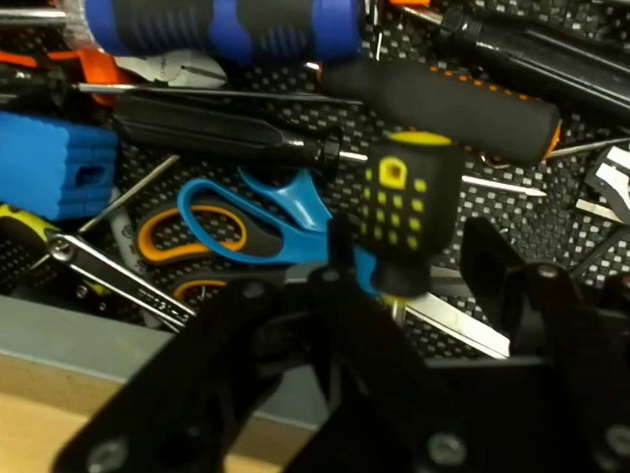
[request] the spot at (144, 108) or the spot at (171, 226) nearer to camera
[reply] The spot at (144, 108)
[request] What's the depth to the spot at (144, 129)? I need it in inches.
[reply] 10.5 in
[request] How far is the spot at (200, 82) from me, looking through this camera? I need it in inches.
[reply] 10.5 in
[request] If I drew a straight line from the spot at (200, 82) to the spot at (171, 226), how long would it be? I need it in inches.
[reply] 3.6 in
